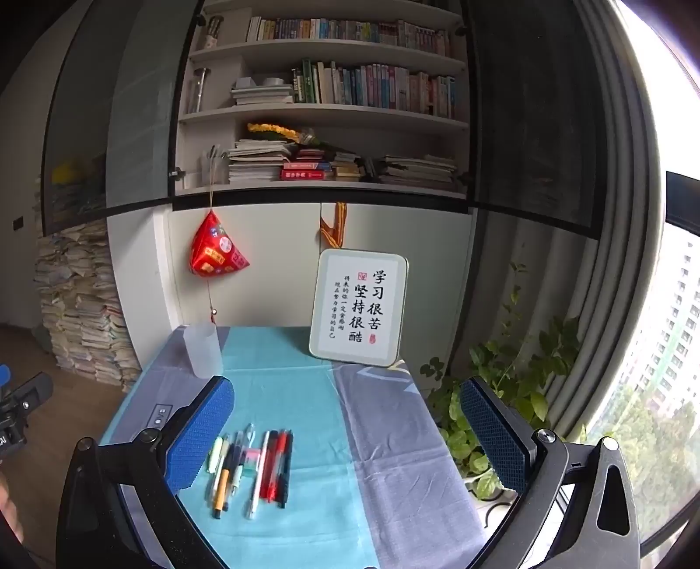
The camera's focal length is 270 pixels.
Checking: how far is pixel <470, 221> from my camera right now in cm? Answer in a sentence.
The camera sees pixel <470, 221> at a depth of 84.6 cm.

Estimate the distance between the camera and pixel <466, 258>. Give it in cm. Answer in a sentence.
Judging by eye, pixel <466, 258> is 90.1 cm from the camera.

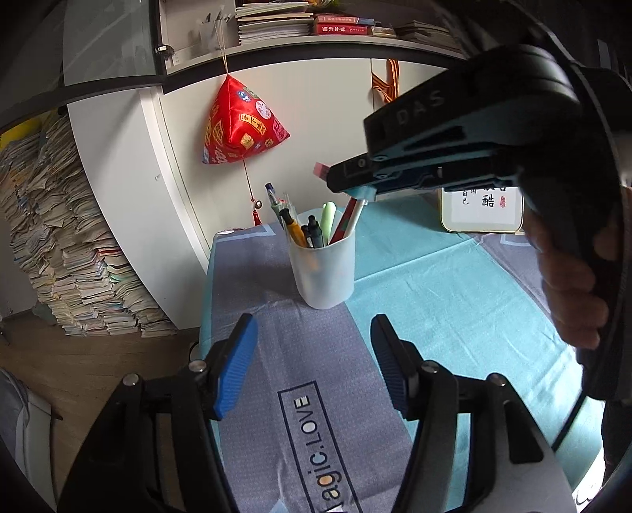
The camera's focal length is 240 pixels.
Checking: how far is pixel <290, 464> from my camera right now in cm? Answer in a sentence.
The camera sees pixel <290, 464> at a depth of 14.9 cm.

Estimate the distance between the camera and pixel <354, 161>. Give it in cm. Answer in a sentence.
Judging by eye, pixel <354, 161> is 12.8 cm from the camera.

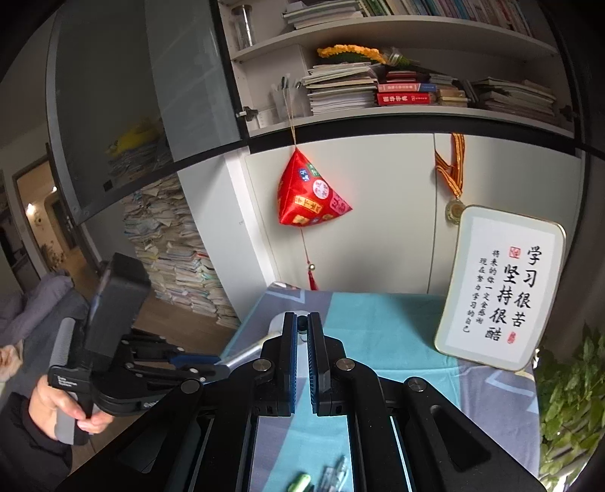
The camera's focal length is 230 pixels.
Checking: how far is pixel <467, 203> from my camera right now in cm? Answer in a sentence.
The camera sees pixel <467, 203> at a depth of 46.6 cm.

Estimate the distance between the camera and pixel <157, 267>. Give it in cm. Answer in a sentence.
Judging by eye, pixel <157, 267> is 128.9 cm from the camera.

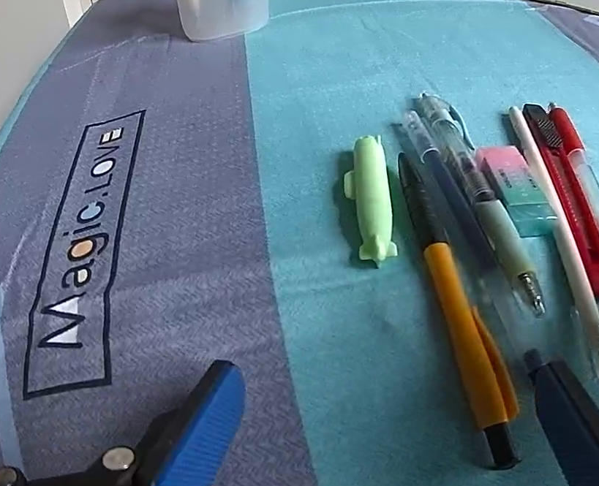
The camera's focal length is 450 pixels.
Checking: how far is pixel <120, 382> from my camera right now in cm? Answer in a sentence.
The camera sees pixel <120, 382> at a depth of 13.7 cm.

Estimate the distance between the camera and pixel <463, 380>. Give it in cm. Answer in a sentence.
Judging by eye, pixel <463, 380> is 12.4 cm from the camera.

